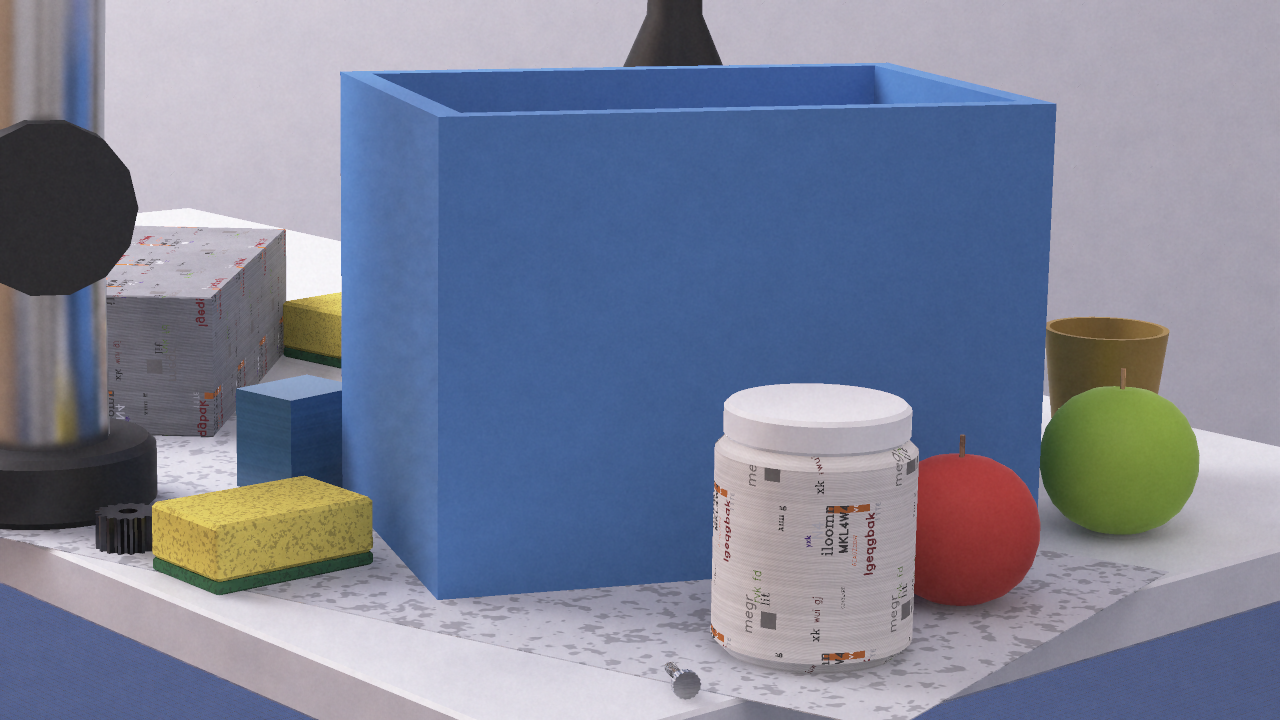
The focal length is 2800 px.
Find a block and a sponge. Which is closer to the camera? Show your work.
Block: at (289, 430), depth ≈ 143.6 cm
Sponge: at (262, 534), depth ≈ 128.1 cm
Compare the depths: 128.1 < 143.6
Closer: sponge
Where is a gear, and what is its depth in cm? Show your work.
Location: (124, 528)
Edges: (95, 529), (151, 529)
Size in the image = 151 - 95 = 56 px
Physical size ≈ 2.7 cm
Distance = focal length * physical size / size in the image = 2800 * 2.7 / 56 = 135.0 cm
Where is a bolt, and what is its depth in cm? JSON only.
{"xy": [683, 681], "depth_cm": 113.5}
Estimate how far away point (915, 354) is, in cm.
132.2
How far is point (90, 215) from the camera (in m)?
1.36
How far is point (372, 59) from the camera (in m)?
3.70
